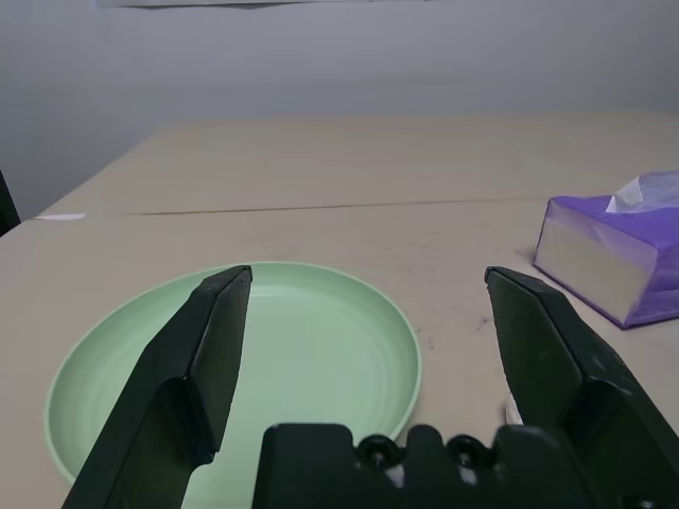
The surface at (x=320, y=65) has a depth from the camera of 1192 mm.
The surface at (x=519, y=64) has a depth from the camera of 1198 mm.
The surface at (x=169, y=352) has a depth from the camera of 80 mm.
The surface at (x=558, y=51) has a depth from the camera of 1186 mm.
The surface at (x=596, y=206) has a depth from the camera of 297 mm.
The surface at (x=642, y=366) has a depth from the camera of 245 mm.
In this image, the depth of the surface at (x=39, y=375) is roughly 242 mm.
